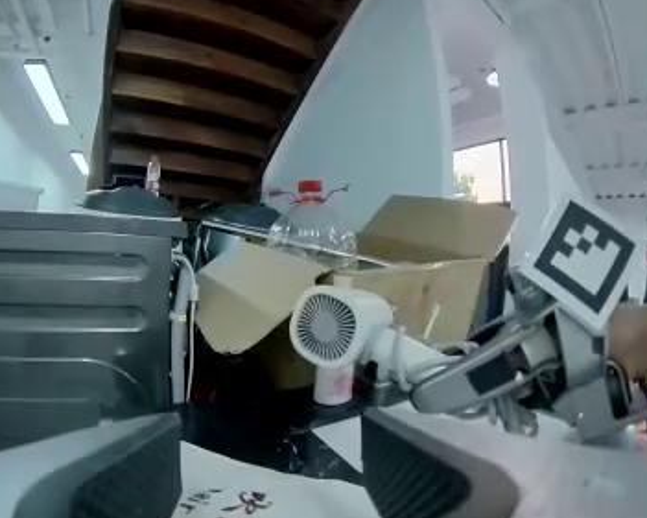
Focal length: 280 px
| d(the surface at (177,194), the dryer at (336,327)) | 2181 mm. |
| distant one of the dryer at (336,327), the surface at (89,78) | The surface at (89,78). |
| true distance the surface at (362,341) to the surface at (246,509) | 146 mm. |
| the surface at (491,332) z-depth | 226 mm. |
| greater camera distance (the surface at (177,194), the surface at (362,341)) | The surface at (177,194). |
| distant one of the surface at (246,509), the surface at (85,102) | The surface at (85,102). |
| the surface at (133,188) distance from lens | 983 mm. |
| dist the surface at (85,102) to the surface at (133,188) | 2502 mm. |
